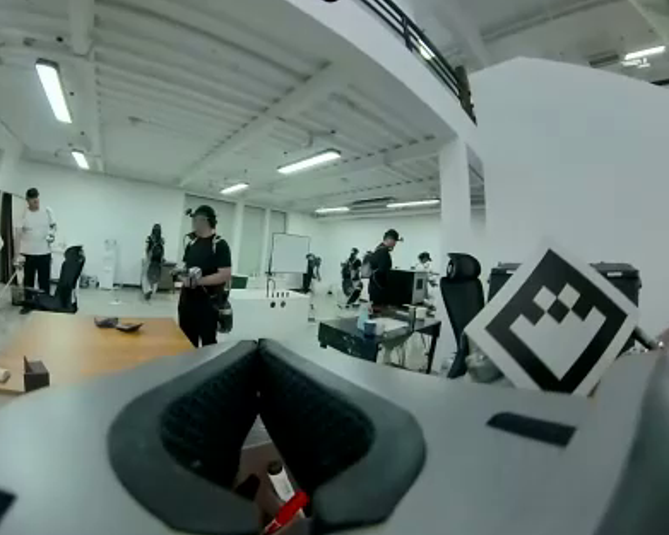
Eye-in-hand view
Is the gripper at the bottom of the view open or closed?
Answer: Partly open, with its far tips together
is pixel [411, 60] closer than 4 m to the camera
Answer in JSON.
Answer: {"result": true}
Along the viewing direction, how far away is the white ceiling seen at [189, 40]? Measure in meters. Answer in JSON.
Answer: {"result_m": 1.30}
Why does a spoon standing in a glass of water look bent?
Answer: Light changes direction as it passes between water and air, so the underwater part appears shifted.
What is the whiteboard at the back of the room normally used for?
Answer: Writing and drawing with markers
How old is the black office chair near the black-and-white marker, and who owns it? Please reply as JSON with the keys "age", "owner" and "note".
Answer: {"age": null, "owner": null, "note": "The photo can't show the chair's age or who owns it."}
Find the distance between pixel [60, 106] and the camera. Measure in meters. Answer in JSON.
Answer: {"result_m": 1.30}
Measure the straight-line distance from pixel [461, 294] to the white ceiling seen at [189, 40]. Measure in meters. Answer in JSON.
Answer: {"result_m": 2.66}
